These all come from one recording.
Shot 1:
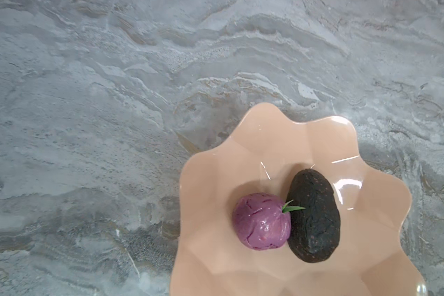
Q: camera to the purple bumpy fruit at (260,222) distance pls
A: 0.214 metres
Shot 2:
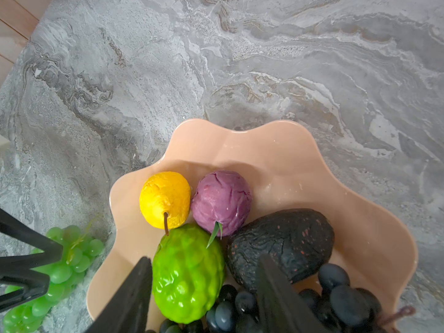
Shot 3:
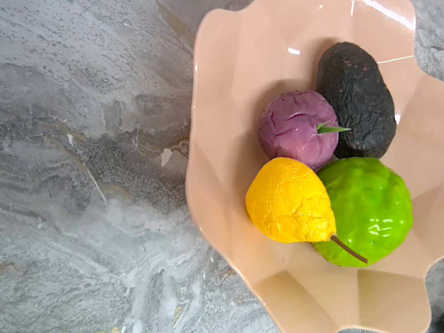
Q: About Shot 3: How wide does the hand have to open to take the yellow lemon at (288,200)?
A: 0.053 metres
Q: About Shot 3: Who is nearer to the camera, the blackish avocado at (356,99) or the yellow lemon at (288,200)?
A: the yellow lemon
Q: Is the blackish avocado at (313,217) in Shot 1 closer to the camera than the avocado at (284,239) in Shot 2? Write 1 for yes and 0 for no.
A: 0
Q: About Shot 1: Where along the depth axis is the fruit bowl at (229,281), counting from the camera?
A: 0.224 metres
